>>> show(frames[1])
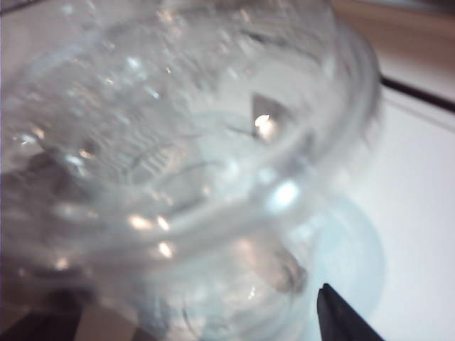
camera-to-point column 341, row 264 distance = 16 centimetres
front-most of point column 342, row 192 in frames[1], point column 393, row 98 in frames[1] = point column 342, row 192 in frames[1]
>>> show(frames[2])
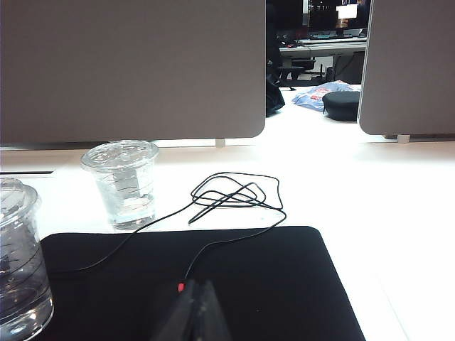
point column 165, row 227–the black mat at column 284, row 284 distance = 18 centimetres
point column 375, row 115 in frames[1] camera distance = 23 centimetres
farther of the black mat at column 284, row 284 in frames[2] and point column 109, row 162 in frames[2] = point column 109, row 162 in frames[2]
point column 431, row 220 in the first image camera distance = 16 centimetres
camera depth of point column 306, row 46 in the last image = 333 centimetres
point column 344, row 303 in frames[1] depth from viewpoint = 9 centimetres
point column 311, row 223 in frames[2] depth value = 44 centimetres
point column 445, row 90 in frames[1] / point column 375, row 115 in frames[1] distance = 6 centimetres
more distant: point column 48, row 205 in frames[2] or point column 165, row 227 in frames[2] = point column 48, row 205 in frames[2]
